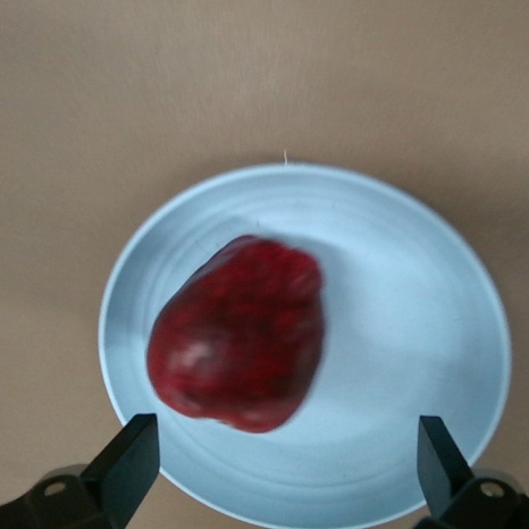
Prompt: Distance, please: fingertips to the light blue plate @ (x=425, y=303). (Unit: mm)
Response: 96

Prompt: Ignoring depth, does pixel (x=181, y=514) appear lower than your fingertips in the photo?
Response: yes

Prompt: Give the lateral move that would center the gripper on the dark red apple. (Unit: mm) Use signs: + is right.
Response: -20

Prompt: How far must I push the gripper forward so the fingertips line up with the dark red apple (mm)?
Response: 16

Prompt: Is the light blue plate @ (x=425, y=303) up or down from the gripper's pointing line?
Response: up

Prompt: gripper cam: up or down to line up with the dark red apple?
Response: up

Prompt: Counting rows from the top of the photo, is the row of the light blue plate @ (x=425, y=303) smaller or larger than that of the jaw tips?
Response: smaller

